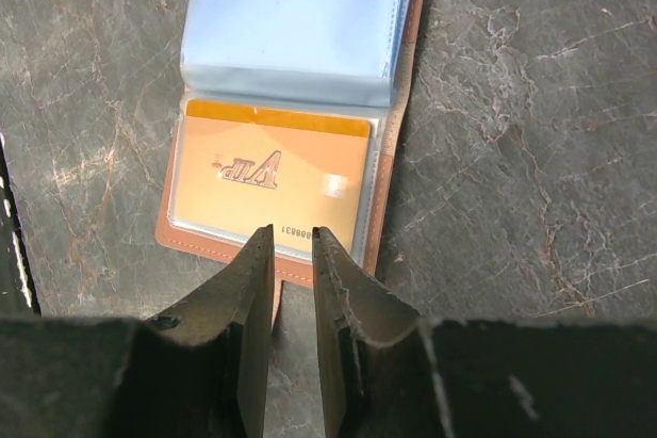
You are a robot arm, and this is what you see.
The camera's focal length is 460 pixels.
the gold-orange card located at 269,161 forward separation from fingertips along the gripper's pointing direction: 4.4 cm
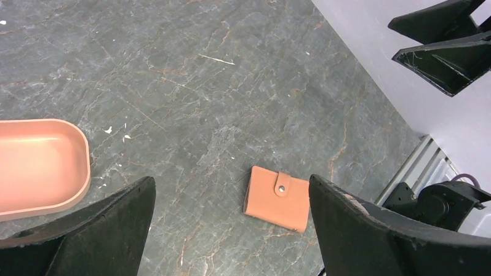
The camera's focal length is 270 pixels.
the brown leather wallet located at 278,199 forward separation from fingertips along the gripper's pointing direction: 11.7 cm
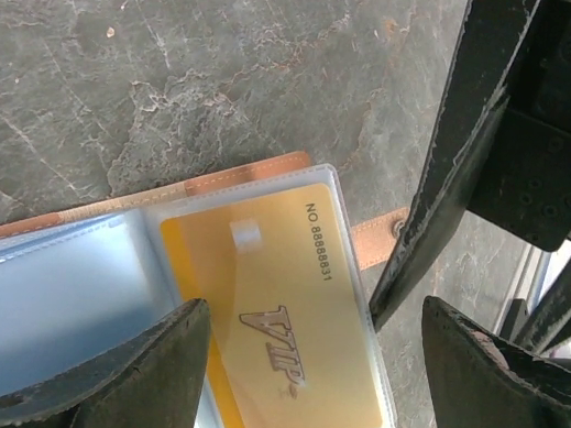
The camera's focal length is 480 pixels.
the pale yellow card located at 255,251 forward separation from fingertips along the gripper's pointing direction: 1.2 cm
